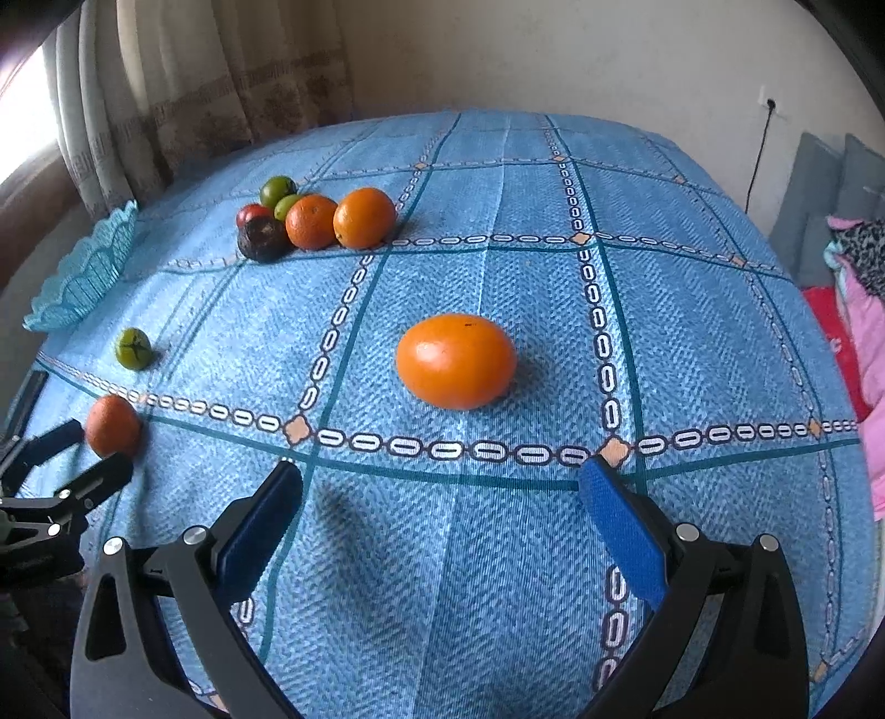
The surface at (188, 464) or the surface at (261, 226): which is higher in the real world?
It's the surface at (261, 226).
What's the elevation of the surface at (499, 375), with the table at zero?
Its height is 20mm.
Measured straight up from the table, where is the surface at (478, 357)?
Its height is 26mm.
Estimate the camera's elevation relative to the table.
It's 114mm up.
